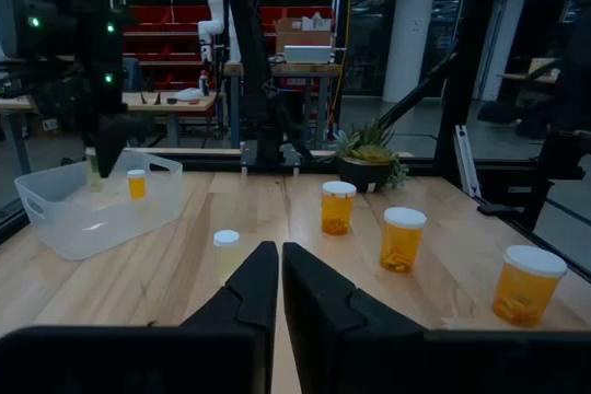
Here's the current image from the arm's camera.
Q1. Specify the displacement of the fingertips to the white cap at pixel 534,261, resolved along the gripper's left-right, up-down and forward-back axes.
A1. 25.2 cm to the right, 10.9 cm down and 19.0 cm forward, relative to the hand.

